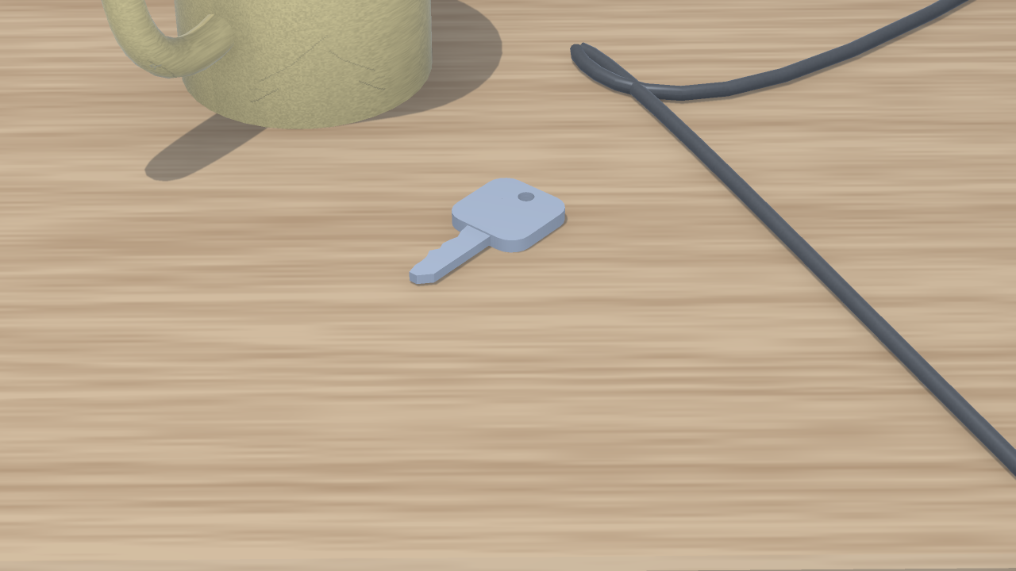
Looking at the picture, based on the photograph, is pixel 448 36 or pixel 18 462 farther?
pixel 448 36

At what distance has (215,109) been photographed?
567 mm

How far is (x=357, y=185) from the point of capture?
1.769 feet

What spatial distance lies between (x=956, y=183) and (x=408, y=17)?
142 millimetres

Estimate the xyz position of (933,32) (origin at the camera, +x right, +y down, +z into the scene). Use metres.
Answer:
(0.115, -0.068, 0.601)

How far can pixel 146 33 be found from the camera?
0.521 meters

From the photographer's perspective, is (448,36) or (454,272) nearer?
(454,272)

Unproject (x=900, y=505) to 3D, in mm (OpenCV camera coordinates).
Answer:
(78, 44, 444)

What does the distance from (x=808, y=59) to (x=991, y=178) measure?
65mm

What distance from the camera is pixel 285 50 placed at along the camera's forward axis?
548mm

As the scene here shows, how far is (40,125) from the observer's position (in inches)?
22.14

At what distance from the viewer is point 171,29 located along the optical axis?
1.978ft

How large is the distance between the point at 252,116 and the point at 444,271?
83 mm

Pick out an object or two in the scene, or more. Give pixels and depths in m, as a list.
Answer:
- key (493, 224): 0.519 m

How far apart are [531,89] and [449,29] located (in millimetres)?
39

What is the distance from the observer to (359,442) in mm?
460

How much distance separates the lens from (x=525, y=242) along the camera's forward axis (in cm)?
51.6

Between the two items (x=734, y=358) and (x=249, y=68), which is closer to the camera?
(x=734, y=358)
